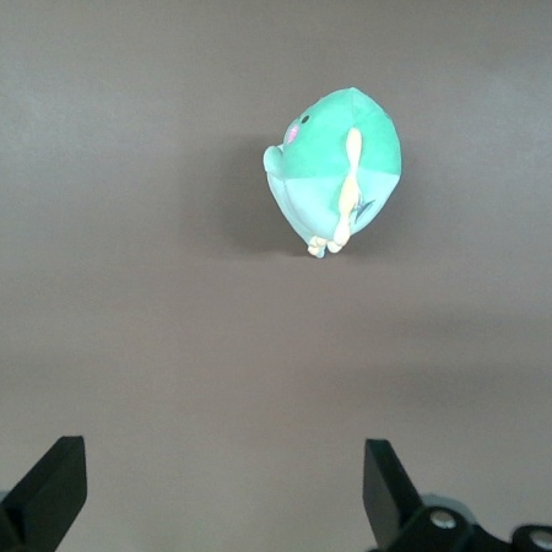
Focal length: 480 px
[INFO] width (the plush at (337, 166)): 105 mm
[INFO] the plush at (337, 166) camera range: 379 mm
